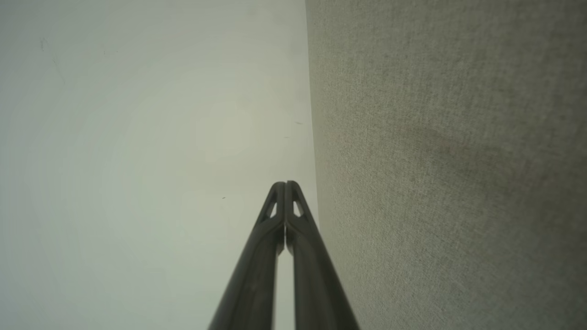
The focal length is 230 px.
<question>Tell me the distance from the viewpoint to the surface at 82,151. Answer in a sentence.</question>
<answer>The surface at 82,151 appears at a camera distance of 481 millimeters.</answer>
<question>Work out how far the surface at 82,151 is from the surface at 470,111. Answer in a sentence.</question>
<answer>The distance of the surface at 82,151 from the surface at 470,111 is about 665 millimeters.</answer>
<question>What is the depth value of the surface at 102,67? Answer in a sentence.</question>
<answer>As far as I can tell, the surface at 102,67 is 423 millimeters from the camera.</answer>
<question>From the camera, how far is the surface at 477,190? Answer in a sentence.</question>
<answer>In camera coordinates, the surface at 477,190 has a depth of 107 millimeters.</answer>
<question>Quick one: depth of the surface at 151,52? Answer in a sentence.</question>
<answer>The camera sees the surface at 151,52 at a depth of 436 millimeters.</answer>
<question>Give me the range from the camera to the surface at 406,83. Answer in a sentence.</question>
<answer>As far as I can tell, the surface at 406,83 is 141 millimeters from the camera.</answer>
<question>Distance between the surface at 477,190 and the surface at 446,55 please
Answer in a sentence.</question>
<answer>The actual distance between the surface at 477,190 and the surface at 446,55 is close to 68 millimeters.</answer>
